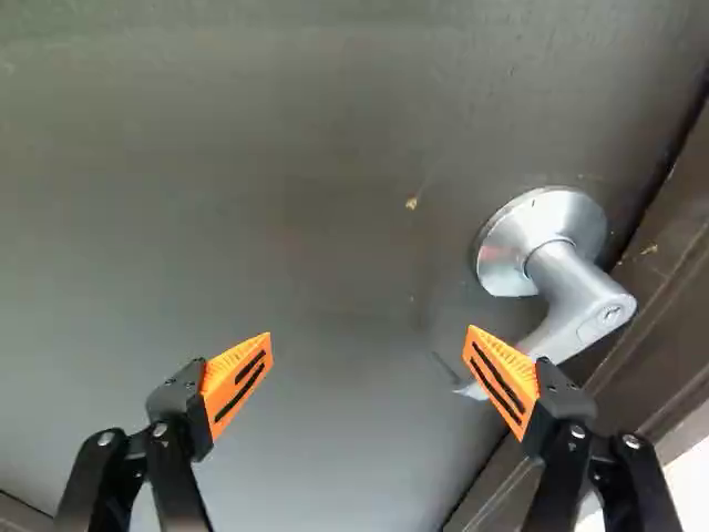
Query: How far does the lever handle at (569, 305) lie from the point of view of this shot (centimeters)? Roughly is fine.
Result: 13
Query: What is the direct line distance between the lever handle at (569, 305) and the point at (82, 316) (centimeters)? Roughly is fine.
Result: 34
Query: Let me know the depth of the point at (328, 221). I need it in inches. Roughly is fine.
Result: 7
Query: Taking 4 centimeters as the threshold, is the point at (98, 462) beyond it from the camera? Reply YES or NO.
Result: YES
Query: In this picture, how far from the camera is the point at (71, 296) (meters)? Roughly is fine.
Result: 0.20
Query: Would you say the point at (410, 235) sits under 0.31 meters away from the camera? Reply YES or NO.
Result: YES
